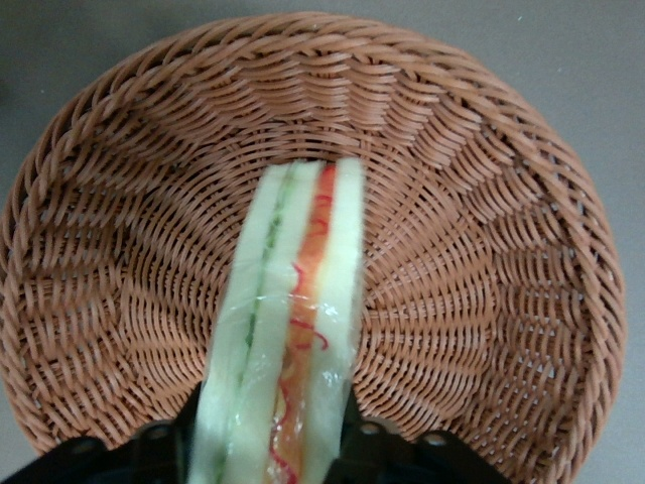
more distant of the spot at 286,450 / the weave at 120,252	weave at 120,252
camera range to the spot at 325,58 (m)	0.157
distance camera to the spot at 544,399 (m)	0.193
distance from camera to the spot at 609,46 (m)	0.196
